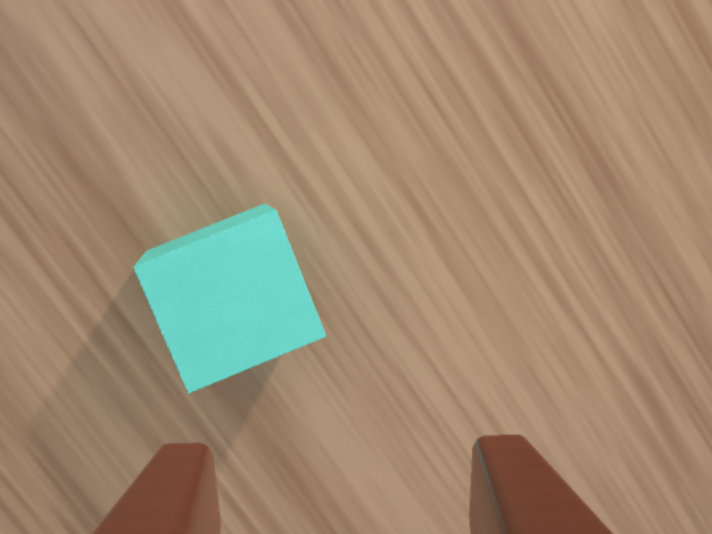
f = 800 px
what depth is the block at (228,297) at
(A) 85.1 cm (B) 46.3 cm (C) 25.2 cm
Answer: C
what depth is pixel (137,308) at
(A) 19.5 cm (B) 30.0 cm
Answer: B
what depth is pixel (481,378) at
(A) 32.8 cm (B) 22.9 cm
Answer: A
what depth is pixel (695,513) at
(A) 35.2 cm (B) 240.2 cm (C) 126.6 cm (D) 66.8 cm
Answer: A
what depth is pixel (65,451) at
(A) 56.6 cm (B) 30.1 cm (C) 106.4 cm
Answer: B
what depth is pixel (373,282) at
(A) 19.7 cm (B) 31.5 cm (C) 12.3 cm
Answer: B
